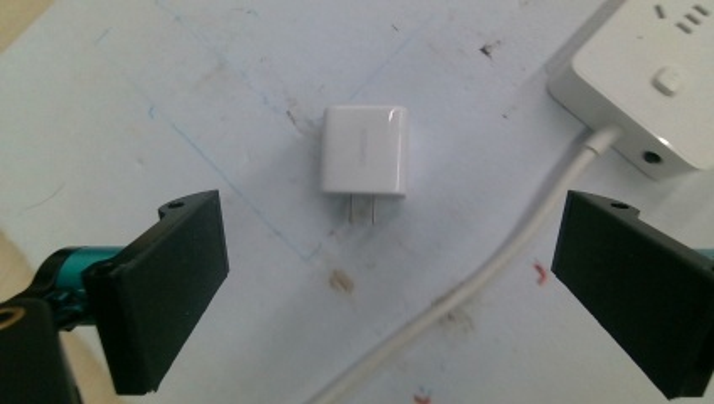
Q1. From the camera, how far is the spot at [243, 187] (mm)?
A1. 228 millimeters.

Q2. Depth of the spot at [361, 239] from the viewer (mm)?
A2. 217 millimeters.

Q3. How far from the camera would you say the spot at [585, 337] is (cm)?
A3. 20.0 centimeters.

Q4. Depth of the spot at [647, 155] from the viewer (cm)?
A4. 19.3 centimeters.

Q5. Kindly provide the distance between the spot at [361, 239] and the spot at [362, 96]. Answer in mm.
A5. 89 millimeters.

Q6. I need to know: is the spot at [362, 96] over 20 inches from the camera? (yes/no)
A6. No.

